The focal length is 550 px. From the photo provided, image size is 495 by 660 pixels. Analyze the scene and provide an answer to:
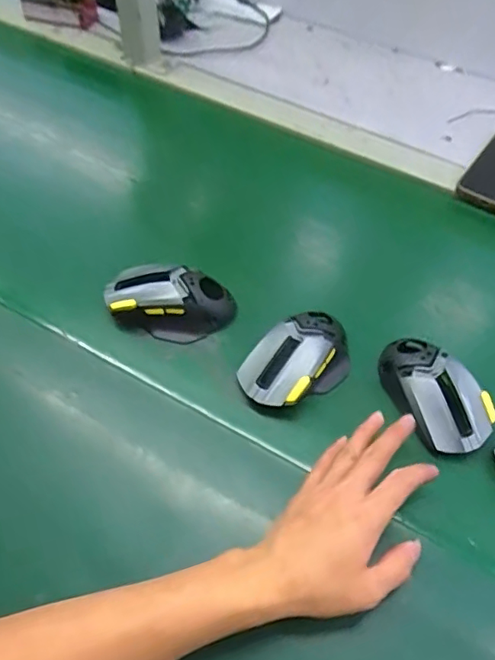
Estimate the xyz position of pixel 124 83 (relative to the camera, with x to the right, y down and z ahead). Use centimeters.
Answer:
(-16.2, -32.5, 76.4)

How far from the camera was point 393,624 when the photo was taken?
1.207ft

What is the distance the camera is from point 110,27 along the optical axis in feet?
2.68

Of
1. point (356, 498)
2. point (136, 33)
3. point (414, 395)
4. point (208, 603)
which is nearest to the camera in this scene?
point (208, 603)

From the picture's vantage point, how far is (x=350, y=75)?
808mm

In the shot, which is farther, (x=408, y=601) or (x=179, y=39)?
(x=179, y=39)

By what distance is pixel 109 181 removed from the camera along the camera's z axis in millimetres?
948

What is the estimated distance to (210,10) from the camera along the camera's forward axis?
0.87 m

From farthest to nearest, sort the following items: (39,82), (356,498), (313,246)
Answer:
1. (313,246)
2. (39,82)
3. (356,498)

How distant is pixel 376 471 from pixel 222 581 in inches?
5.22

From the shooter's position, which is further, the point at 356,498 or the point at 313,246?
the point at 313,246

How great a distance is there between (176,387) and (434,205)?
0.43m

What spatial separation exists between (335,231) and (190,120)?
0.29 m

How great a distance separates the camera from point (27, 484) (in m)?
0.47

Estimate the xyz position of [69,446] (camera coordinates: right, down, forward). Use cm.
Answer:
(-15.3, 10.1, 47.8)

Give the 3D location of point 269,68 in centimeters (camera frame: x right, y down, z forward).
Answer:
(3.1, -35.5, 78.2)

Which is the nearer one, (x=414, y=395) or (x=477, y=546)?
(x=477, y=546)

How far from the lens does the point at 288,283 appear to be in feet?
3.48

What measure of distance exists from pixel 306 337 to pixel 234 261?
60.4 cm

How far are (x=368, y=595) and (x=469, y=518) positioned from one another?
0.12 m

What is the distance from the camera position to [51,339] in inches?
20.07

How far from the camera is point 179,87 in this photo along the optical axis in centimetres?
74.7

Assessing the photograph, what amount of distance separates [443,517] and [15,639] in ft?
1.00
